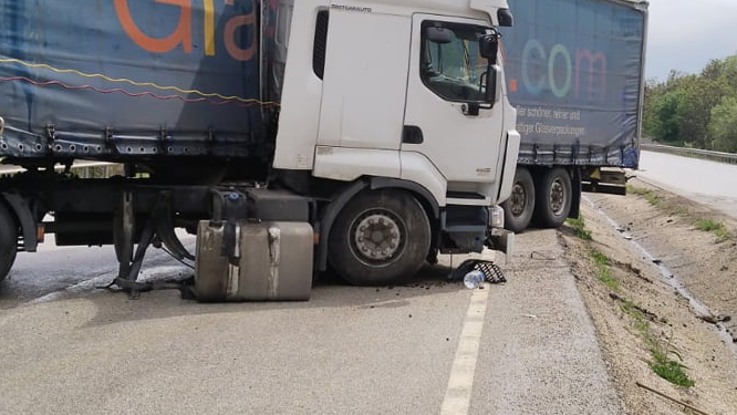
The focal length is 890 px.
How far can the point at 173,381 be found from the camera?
5287 mm

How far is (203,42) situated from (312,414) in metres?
4.63

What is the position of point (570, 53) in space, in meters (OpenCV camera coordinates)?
(3.30, -2.51, 14.37)

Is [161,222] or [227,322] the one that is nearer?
[227,322]

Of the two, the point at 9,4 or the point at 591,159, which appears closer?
the point at 9,4

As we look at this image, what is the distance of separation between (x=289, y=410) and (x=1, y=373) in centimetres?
186

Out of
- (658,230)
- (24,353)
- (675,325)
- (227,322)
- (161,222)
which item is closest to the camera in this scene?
(24,353)

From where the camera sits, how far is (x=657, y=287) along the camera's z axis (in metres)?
12.3

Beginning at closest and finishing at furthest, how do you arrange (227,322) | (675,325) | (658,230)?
1. (227,322)
2. (675,325)
3. (658,230)

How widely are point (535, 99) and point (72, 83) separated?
7.99 metres

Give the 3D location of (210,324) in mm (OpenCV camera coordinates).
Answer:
(-1206, 898, 6881)

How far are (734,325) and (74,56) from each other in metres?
8.40

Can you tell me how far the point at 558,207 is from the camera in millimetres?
14850

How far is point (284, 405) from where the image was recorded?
4849 millimetres

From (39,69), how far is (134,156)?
3.98 ft

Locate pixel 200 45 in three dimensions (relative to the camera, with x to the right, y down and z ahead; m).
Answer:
(-1.56, -1.50, 8.30)

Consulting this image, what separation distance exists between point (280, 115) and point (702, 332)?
18.5ft

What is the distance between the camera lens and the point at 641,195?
25629 mm

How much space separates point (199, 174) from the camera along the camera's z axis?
30.0ft

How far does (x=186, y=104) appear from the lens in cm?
827

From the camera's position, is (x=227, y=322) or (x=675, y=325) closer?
(x=227, y=322)

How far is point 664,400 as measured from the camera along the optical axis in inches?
232

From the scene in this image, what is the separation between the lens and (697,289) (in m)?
13.5
